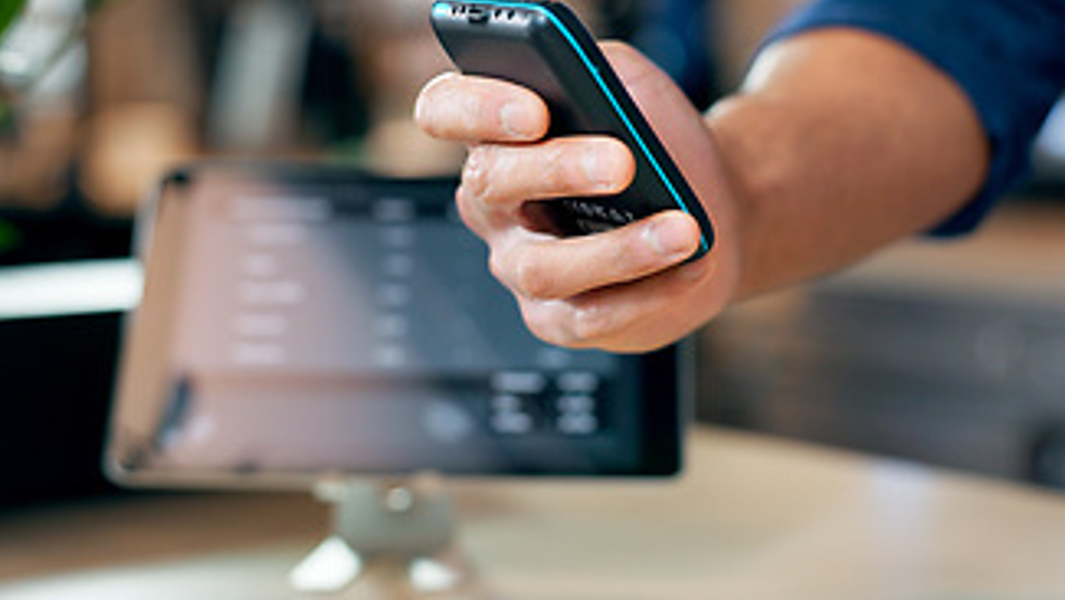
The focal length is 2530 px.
Along the camera's viewing axis, point (578, 178) is 848 millimetres out.
Along the camera's viewing axis, the smartphone at (568, 100) is 848 millimetres out.
Along the camera's viewing axis, point (417, 431) is 1057 millimetres out.
Along the camera's viewing axis, the tablet is 1068 millimetres out.
Along the camera's viewing axis, point (807, 172) is 1030 millimetres out.
